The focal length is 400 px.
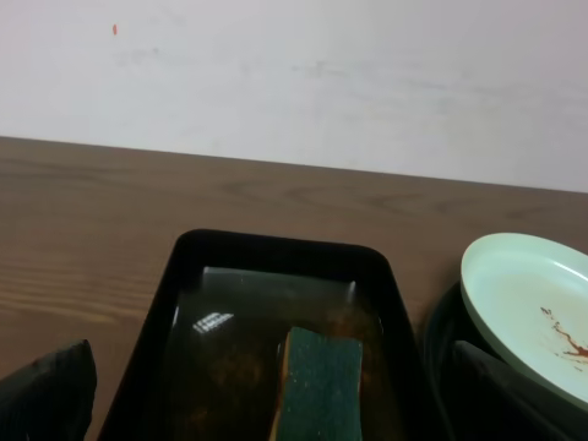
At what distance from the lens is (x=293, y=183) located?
56.1 centimetres

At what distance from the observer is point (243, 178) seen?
55.5 centimetres

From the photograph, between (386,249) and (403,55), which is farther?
(403,55)

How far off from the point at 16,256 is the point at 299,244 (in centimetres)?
25.9

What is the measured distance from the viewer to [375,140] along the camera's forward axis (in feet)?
2.001

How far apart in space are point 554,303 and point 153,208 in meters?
0.414

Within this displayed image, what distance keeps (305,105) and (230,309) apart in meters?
0.350

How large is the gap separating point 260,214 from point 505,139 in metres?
0.408

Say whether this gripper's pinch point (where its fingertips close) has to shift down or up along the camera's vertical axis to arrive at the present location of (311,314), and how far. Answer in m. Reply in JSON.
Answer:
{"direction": "down", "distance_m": 0.045}

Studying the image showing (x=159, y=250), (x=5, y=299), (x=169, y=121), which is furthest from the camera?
(x=169, y=121)

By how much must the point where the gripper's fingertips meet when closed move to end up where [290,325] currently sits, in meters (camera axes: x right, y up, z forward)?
(0.004, -0.051, 0.228)

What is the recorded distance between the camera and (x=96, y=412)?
0.239m

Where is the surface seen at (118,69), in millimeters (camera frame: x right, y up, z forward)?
(-242, 208, 531)

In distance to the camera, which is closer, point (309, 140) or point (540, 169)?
point (309, 140)

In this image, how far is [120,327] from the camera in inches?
11.71

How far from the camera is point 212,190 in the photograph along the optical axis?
511mm

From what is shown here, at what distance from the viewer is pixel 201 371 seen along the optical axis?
0.892 ft

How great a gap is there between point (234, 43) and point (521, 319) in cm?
45.5

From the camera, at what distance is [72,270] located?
34.4 cm

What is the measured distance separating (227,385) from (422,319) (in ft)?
0.605

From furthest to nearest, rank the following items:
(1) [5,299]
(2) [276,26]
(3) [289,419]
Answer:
(2) [276,26], (1) [5,299], (3) [289,419]

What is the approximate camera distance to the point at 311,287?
36.7 cm

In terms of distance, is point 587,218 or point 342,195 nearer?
point 342,195

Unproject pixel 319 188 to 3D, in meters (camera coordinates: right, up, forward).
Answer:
(0.034, 0.045, 0.561)

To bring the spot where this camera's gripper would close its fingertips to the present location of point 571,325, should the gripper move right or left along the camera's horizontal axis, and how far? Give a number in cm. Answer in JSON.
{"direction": "right", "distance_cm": 24.3}

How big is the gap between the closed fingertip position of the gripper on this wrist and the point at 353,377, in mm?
179

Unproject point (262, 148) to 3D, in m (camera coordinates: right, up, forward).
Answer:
(-0.049, 0.109, 0.605)
